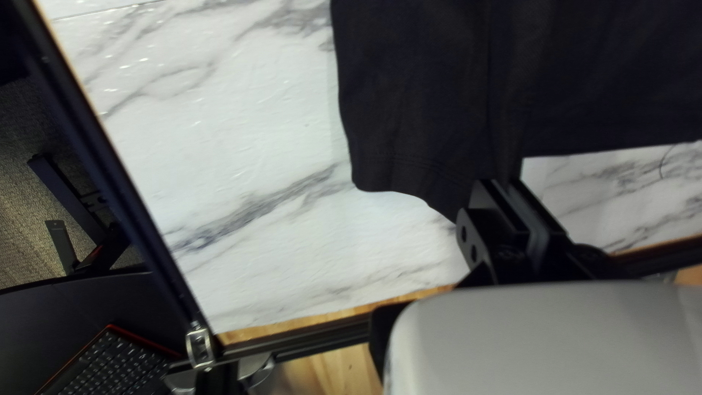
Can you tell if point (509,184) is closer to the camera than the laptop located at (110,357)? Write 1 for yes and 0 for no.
1
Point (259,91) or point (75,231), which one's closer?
Closer: point (259,91)
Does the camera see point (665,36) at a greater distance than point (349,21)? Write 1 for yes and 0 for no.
1
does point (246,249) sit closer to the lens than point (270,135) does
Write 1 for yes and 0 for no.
0
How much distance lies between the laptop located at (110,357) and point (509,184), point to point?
It's about 67cm.
